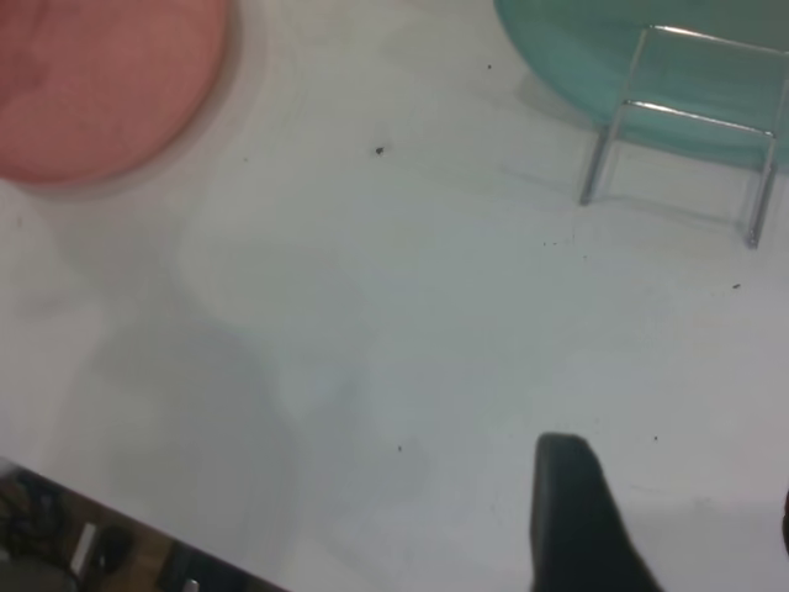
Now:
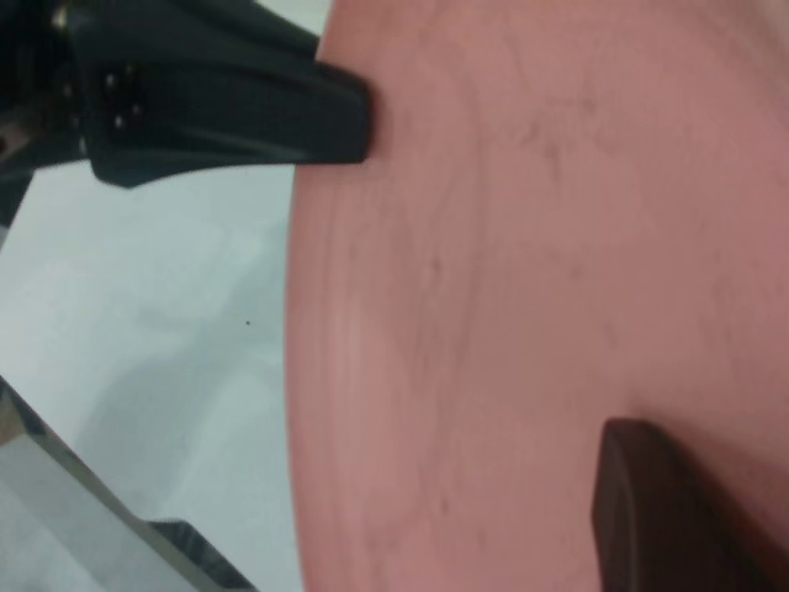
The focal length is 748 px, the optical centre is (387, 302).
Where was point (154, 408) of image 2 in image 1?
out of view
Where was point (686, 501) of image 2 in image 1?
on the gripper
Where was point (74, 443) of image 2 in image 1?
out of view
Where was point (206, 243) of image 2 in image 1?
out of view
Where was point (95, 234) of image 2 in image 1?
out of view
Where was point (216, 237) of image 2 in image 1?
out of view
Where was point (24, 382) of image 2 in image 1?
out of view
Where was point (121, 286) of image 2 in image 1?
out of view
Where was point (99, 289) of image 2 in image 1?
out of view
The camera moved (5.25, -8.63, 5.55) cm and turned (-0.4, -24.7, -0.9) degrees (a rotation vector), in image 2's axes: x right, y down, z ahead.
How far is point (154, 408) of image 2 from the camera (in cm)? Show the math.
In image 1: out of view, so can't triangulate
Depth by eye ≈ 55.7 cm
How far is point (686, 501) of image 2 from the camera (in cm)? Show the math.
In image 1: it moves with the camera, so can't triangulate
Depth by eye ≈ 10.1 cm
